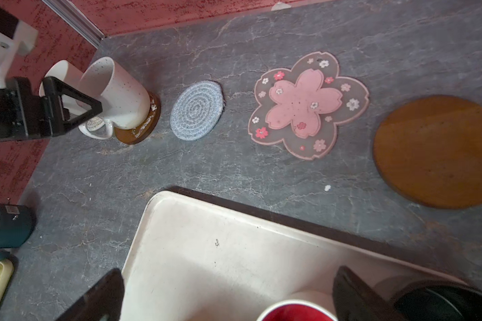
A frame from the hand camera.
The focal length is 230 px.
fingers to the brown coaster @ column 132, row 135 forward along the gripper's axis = 33.9 cm
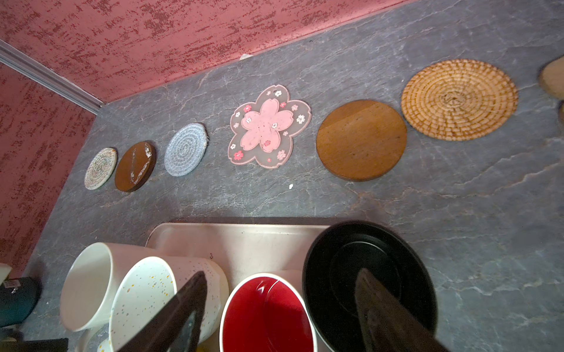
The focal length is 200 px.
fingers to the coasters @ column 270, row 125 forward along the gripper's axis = 26.9 cm
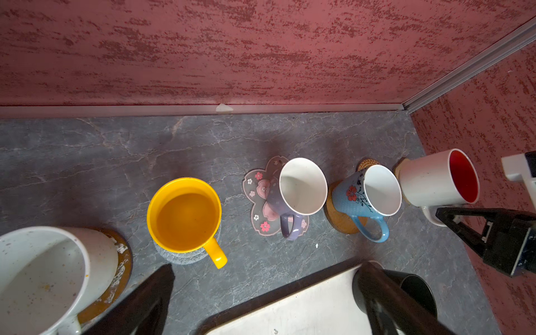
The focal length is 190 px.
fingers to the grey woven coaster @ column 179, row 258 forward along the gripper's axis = 13.5 cm
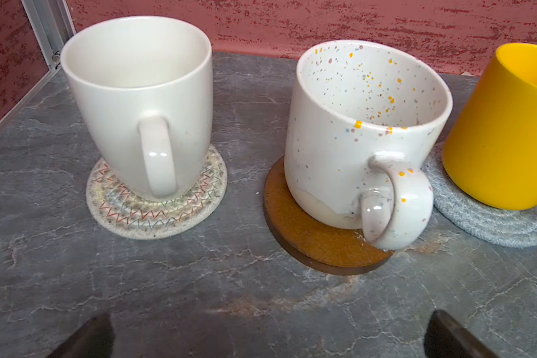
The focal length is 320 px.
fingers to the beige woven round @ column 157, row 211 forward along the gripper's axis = 12.4 cm
